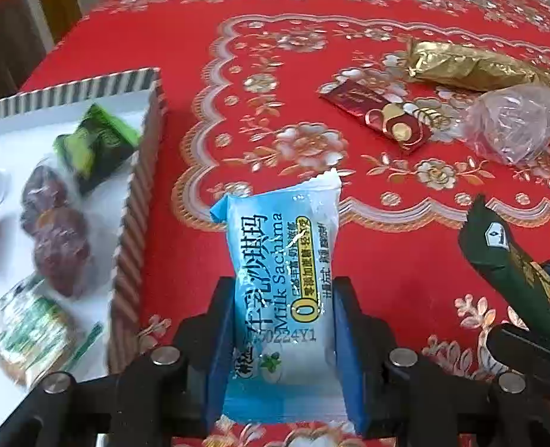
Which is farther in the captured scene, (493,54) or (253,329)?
(493,54)

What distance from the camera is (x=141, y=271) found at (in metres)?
0.185

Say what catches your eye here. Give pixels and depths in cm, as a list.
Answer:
- blue sachima packet (280,280): 10.8 cm

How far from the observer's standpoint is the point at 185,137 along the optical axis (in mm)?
246

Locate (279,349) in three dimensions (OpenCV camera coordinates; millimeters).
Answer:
(1, 37, 102)

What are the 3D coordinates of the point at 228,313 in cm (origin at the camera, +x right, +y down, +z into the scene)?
(-1.3, 2.5, 9.9)

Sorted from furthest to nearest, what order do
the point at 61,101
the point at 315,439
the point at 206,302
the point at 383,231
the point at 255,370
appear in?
the point at 61,101 → the point at 383,231 → the point at 206,302 → the point at 315,439 → the point at 255,370

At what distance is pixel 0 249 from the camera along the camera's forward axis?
19.2 centimetres

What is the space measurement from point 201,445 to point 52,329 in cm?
8.7

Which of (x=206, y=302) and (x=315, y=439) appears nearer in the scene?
(x=315, y=439)

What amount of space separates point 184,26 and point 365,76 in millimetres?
208

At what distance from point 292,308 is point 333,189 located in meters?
0.043

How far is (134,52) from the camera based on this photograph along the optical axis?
0.321 meters

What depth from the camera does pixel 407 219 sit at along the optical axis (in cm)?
20.5

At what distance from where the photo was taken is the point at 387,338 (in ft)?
0.285

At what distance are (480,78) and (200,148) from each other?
24.4cm

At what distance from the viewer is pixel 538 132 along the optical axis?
0.678 feet

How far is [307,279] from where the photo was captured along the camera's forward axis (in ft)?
0.356
